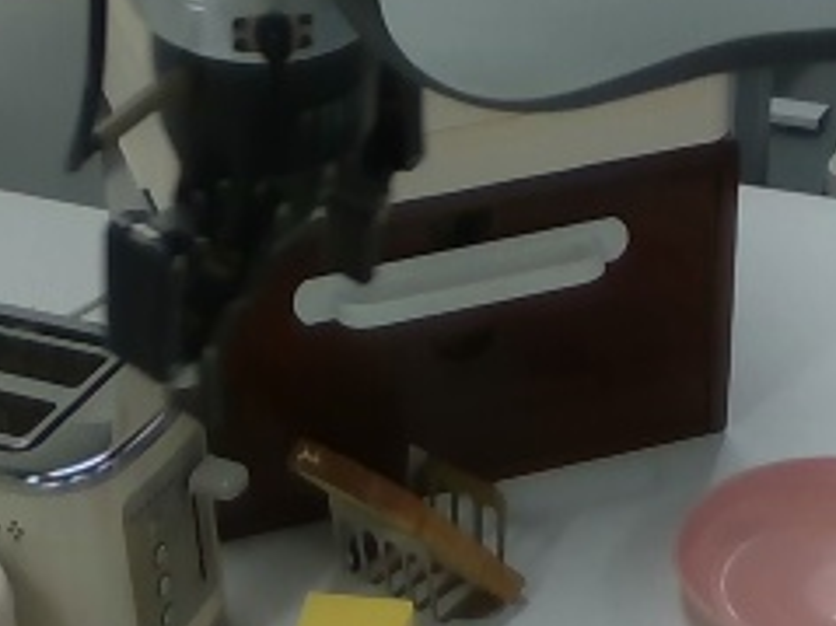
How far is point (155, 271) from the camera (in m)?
0.702
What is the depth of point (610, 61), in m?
0.522
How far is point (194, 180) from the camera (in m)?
0.712
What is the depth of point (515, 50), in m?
0.517
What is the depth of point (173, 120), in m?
0.701
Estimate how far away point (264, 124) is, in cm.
68.2
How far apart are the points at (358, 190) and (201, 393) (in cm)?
9.3
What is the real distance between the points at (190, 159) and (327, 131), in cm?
4.8
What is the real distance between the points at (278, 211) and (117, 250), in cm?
5.8
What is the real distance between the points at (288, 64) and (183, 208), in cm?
6.9
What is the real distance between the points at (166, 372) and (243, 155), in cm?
8.6
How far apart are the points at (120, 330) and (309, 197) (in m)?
0.083
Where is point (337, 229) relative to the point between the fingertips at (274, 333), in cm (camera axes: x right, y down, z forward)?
2.4, -4.1, 0.8
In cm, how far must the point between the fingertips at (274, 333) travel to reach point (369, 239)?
5.1
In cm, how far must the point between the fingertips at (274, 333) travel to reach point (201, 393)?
5.3
